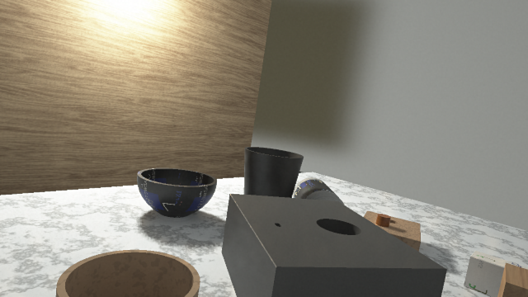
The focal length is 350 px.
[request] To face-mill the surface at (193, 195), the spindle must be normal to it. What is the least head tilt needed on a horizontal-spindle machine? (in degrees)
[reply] 11
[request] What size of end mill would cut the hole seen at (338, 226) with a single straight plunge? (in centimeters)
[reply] 4.1
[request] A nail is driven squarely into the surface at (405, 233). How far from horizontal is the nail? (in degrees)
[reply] 88
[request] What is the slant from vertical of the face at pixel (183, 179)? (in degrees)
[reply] 13
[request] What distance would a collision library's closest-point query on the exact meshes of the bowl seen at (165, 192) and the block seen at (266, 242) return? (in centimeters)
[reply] 8.3
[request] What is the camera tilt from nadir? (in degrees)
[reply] 84
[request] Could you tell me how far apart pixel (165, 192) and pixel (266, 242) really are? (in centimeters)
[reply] 22.1
